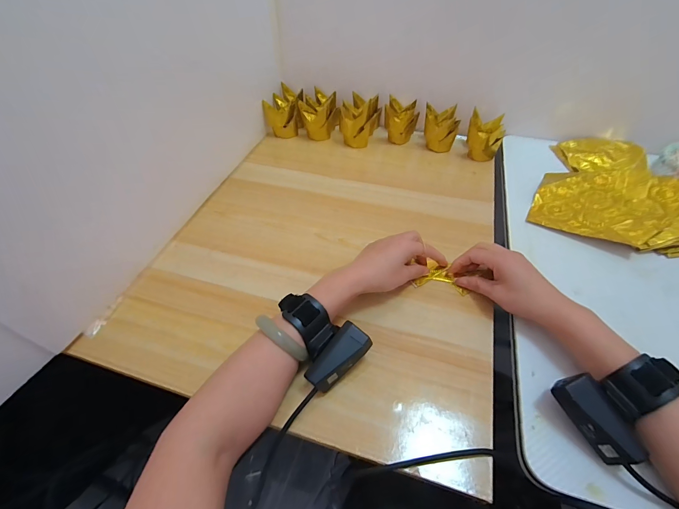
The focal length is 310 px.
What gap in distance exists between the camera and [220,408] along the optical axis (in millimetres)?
263

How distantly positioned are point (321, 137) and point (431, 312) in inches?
16.99

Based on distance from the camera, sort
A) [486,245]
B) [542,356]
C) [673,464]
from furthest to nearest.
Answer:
[486,245] → [542,356] → [673,464]

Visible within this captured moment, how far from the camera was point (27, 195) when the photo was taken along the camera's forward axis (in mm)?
349

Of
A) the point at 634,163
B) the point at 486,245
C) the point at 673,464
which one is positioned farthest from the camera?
the point at 634,163

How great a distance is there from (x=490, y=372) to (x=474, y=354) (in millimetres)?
24

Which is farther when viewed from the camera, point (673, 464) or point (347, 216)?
point (347, 216)

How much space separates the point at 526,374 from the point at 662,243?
11.74 inches

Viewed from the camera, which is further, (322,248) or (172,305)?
(322,248)

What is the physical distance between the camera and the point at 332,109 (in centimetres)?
63.8

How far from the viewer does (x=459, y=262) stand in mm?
387

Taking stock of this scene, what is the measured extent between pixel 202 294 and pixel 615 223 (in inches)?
22.62

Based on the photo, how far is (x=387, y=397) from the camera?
0.311m

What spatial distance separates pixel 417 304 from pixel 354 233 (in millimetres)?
145

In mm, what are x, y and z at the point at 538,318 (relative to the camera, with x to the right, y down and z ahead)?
(210, 67, 320)

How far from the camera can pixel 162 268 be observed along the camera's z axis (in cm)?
43.5

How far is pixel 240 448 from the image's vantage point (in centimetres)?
26.6

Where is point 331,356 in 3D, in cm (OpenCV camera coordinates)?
(-0.7, 10.0, 30.4)

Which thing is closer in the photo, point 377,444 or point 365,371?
point 377,444

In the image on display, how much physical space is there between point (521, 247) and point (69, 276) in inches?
22.87

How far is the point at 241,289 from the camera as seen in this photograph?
0.410 m

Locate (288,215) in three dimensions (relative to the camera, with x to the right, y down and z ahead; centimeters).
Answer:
(-7.8, -6.1, 49.4)

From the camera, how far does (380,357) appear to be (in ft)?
1.100
